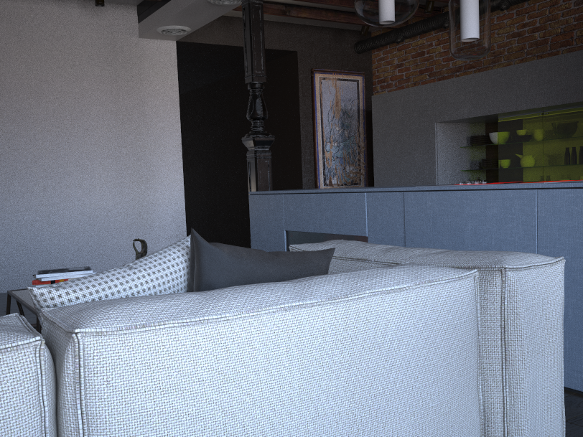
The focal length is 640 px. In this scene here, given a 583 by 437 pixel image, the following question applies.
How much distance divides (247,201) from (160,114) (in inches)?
95.5

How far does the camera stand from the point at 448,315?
1.54 m

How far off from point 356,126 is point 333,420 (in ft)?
22.3

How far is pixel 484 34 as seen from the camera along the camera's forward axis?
10.1 ft

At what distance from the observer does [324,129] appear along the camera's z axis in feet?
25.0

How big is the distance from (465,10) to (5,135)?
437cm

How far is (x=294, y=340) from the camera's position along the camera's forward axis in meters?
1.30

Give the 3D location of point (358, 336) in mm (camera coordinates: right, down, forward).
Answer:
(146, 258, 1382)

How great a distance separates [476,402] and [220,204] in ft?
26.2

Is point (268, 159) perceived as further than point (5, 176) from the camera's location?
No

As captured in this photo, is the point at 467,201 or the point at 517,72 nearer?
the point at 467,201

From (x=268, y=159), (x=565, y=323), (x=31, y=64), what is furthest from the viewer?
(x=31, y=64)

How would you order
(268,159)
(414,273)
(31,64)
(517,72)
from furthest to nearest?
(31,64) > (517,72) > (268,159) > (414,273)

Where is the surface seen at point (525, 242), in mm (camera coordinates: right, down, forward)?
(987, 101, 2715)

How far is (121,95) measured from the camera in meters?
6.35

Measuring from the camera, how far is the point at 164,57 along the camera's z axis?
6580 millimetres

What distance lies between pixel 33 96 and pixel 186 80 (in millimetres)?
3434

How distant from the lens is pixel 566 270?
2561 mm

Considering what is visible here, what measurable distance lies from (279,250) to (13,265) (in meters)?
2.88

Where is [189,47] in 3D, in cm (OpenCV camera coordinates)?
(-111, -186, 700)

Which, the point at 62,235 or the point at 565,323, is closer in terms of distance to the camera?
the point at 565,323

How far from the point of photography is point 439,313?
1524 millimetres

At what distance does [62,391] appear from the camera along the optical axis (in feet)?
3.59
